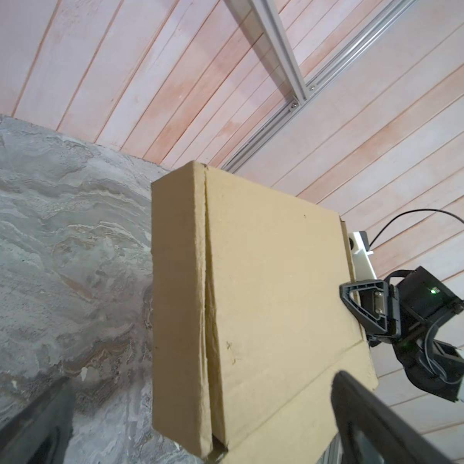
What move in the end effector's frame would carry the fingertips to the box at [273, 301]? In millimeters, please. Right 58 mm, down 45 mm, forward 100 mm
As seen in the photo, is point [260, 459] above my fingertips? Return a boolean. False
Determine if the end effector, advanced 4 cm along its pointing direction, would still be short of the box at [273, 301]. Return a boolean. True
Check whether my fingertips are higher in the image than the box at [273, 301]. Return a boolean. False
